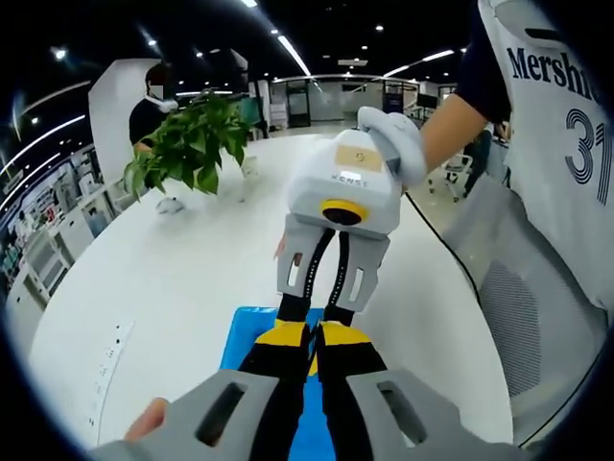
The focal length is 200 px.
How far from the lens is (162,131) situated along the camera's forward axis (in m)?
0.396

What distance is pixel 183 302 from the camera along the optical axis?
0.278 m

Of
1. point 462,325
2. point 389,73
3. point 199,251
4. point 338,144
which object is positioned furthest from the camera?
point 389,73

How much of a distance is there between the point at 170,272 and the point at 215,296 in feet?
0.469

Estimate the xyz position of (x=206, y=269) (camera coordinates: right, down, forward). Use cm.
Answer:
(-19.7, 7.1, 34.3)

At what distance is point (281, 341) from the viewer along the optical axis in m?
0.085

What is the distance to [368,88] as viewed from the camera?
499.2 cm

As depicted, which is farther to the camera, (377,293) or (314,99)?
(314,99)

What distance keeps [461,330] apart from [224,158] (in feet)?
4.331

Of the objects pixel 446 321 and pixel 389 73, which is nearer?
pixel 446 321

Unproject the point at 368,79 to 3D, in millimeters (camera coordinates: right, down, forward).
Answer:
(1794, -4730, 4799)

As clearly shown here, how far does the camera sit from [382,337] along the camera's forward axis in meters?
0.220

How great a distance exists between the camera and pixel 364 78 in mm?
4808

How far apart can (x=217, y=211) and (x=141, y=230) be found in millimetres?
294

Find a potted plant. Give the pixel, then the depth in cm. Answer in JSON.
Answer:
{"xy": [187, 144], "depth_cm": 36.6}

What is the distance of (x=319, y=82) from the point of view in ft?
16.603

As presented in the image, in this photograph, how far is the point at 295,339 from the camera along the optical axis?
0.296ft

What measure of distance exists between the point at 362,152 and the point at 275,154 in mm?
1040
